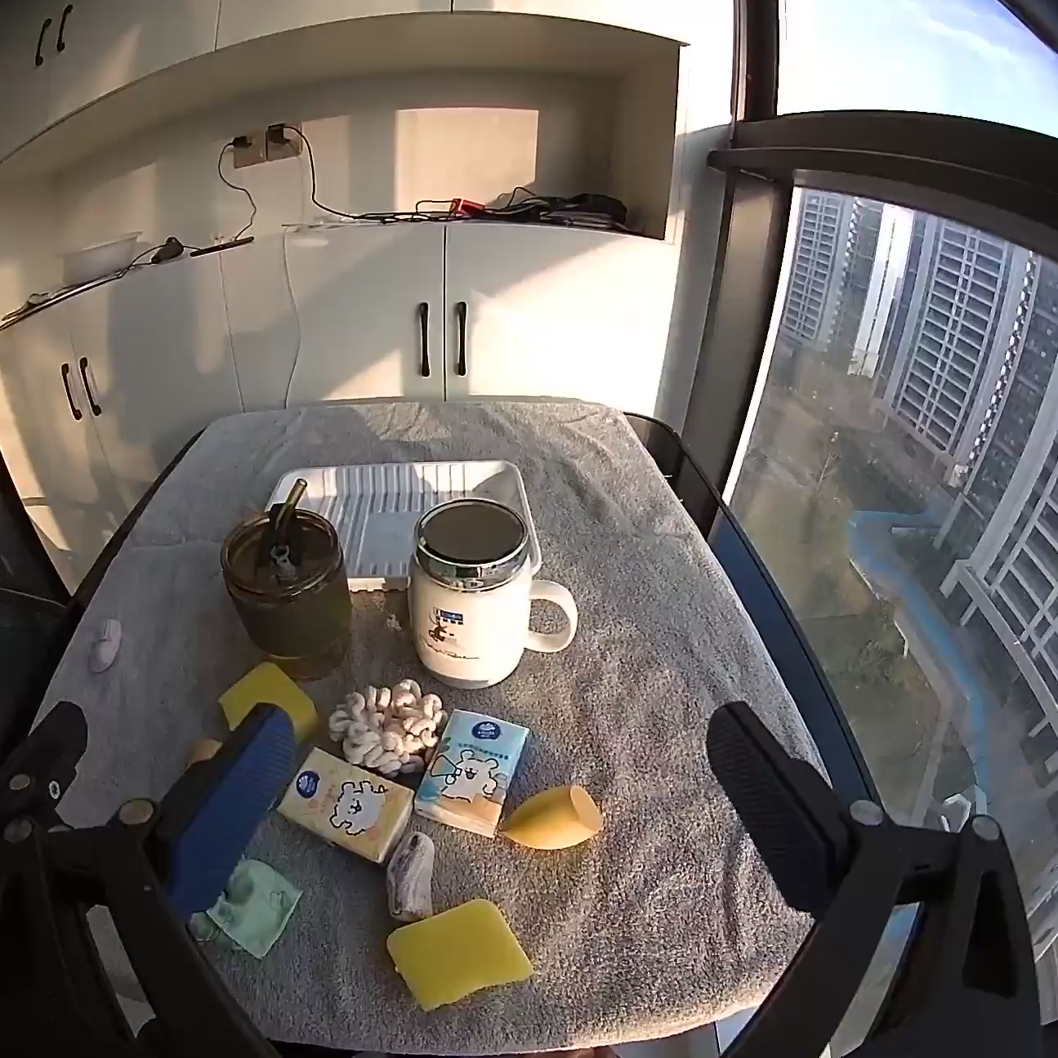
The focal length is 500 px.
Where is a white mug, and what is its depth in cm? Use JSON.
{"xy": [467, 600], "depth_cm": 31.4}
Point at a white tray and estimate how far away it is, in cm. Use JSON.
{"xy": [408, 484], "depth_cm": 56.5}
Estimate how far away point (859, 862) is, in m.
0.051
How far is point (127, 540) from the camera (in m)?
0.488
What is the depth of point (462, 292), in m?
0.727
